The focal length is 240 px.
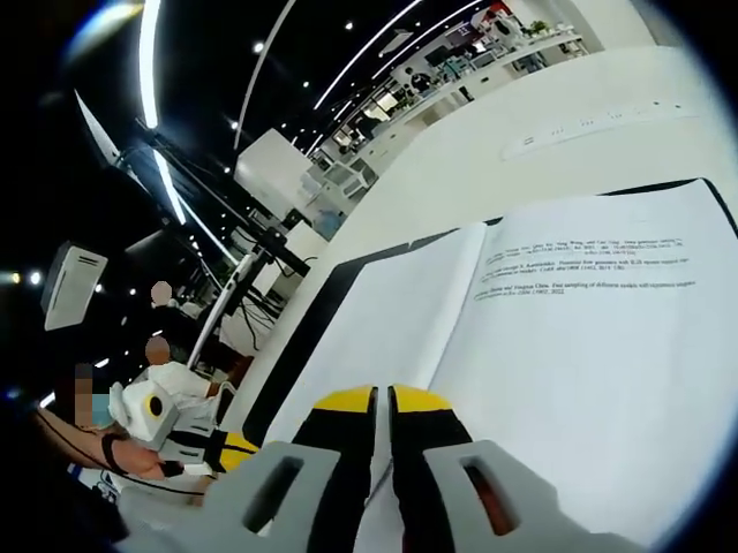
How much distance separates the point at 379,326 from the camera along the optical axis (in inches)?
8.06

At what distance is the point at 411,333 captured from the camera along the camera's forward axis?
0.168 metres

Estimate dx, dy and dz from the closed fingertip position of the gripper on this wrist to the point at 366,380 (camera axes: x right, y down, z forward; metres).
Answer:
(-0.013, 0.011, 0.044)

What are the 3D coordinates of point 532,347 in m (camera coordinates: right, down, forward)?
(0.071, 0.030, 0.094)

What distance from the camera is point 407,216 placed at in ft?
1.101

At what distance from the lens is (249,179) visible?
3843 millimetres

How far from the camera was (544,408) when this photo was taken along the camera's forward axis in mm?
72

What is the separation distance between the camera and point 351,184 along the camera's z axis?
10.012ft

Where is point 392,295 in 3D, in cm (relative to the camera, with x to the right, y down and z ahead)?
(1.3, 1.3, 22.3)

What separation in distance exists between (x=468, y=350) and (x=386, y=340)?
76 millimetres

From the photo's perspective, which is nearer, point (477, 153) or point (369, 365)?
point (369, 365)

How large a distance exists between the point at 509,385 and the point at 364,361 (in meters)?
0.120

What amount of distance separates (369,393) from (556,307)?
9.7 centimetres

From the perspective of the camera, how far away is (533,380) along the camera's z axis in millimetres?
84

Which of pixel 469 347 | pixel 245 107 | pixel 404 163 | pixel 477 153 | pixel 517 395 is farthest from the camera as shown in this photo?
pixel 245 107

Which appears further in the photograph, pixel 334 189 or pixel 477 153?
pixel 334 189

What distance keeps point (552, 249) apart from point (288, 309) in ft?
1.540

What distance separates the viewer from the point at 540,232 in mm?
129

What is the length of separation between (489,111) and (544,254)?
0.508 meters

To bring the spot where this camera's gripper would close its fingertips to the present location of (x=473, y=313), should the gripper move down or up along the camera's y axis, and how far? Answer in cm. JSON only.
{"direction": "up", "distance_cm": 4.3}

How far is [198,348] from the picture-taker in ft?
1.180

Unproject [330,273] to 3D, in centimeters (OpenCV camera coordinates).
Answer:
(-8.2, -1.4, 41.1)

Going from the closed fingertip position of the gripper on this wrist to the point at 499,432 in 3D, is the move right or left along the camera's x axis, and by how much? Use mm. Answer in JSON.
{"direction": "right", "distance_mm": 47}

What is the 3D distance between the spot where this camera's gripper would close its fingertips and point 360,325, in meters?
0.110

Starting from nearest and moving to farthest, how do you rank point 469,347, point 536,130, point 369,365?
point 469,347 < point 369,365 < point 536,130

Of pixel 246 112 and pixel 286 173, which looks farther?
pixel 286 173

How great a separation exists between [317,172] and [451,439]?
12.889 ft
